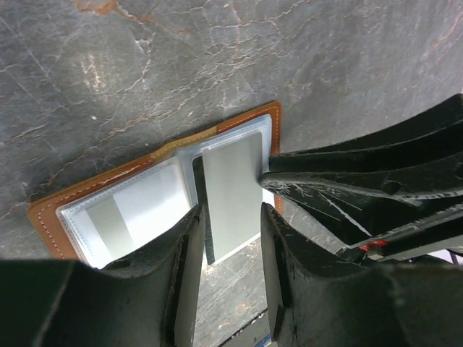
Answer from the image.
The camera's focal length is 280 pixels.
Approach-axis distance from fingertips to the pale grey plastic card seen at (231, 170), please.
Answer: about 3.8 cm
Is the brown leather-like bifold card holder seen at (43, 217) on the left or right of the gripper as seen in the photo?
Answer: left
